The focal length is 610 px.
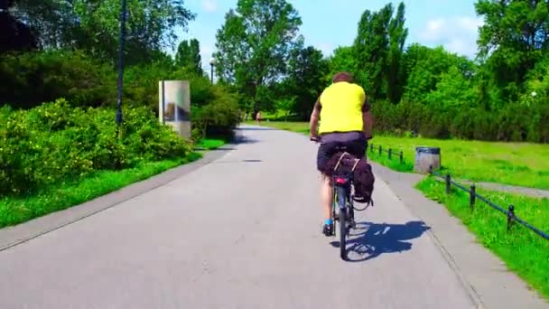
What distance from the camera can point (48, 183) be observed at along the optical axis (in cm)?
1164

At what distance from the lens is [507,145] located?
43.8 m

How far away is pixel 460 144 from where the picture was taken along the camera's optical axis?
42562 millimetres

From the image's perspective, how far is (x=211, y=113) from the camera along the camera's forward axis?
3306 cm

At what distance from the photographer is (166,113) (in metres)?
25.9

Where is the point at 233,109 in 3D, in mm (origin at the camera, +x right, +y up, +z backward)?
(-2387, 2597, -35406)

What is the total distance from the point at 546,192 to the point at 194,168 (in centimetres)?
972

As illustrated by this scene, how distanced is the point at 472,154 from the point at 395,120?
21.3m

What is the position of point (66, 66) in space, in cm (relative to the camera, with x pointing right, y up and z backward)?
(-971, 411, -2842)

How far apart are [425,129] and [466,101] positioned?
29.8m

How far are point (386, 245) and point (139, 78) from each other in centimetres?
2788

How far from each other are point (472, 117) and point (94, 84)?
31644 millimetres

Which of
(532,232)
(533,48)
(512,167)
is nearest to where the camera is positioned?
(532,232)

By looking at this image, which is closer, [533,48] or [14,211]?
[14,211]

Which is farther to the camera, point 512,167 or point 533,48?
point 533,48

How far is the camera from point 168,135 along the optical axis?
21.4 metres

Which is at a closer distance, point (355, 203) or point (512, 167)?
point (355, 203)

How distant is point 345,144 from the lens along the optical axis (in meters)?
6.66

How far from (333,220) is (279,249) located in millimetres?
735

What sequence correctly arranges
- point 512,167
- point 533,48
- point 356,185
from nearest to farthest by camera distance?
point 356,185 → point 512,167 → point 533,48

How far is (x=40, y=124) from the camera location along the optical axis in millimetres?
17641

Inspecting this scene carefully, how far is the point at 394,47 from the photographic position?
7600cm

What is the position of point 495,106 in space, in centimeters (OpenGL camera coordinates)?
(2103, 460, -5803)
